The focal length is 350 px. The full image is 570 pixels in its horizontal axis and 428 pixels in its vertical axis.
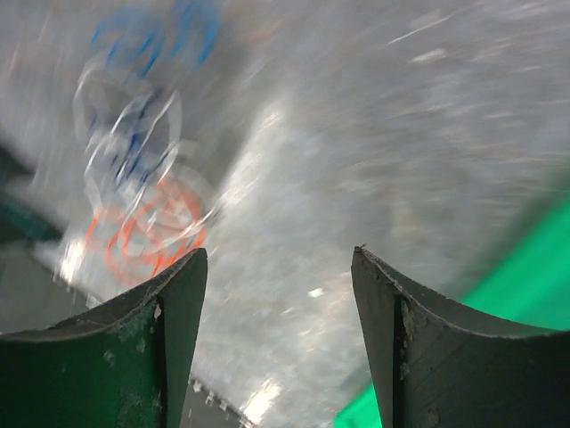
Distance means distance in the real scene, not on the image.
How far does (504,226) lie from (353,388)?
18.4 cm

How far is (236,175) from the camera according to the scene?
0.981 ft

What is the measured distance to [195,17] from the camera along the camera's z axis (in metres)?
0.28

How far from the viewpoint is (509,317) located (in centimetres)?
22.3

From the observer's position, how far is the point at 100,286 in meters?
0.35

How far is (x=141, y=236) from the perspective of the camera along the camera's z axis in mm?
331

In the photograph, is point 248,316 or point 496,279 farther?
point 248,316

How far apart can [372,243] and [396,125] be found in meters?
0.09

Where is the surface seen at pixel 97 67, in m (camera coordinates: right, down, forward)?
(-0.169, -0.134, 0.313)

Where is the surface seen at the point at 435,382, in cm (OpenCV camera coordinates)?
(3.1, 3.4, 7.1)

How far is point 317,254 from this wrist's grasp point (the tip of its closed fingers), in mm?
148

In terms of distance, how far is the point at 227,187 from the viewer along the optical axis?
303mm

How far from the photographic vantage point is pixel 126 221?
1.090 feet

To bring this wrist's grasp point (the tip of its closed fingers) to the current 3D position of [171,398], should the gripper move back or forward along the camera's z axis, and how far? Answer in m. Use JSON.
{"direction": "back", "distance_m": 0.048}

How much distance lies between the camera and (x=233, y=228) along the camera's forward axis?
307 millimetres

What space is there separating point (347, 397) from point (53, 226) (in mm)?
269

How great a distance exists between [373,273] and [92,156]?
1.018ft

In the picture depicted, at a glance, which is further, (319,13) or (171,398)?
(319,13)

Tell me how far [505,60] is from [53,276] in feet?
1.48

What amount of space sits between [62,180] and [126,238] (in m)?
0.09

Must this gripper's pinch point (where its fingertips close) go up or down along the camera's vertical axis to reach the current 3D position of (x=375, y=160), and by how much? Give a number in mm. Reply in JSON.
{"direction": "up", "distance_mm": 60}

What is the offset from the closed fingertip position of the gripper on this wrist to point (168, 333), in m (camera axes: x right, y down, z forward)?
(-0.031, 0.016, -0.050)

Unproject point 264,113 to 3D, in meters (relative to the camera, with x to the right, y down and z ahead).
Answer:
(-0.015, -0.082, 0.285)

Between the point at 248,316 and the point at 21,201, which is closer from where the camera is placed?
the point at 21,201

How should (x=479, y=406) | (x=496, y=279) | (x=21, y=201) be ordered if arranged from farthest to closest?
(x=496, y=279) > (x=21, y=201) > (x=479, y=406)

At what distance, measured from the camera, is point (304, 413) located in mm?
321

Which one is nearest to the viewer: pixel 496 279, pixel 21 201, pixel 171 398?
pixel 171 398
